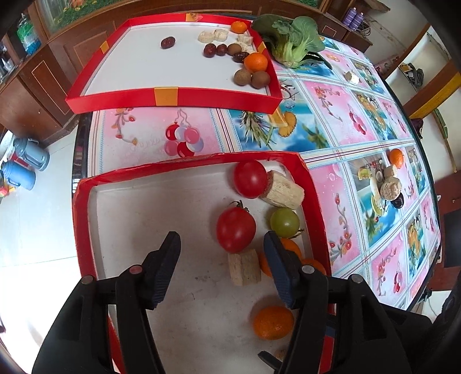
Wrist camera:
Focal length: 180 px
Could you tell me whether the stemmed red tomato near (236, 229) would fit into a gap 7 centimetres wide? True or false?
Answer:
true
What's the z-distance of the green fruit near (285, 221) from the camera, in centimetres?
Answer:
14.0 centimetres
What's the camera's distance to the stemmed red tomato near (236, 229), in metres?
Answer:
0.127 metres
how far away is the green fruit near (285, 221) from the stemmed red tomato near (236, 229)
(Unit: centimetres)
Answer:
4.4 centimetres
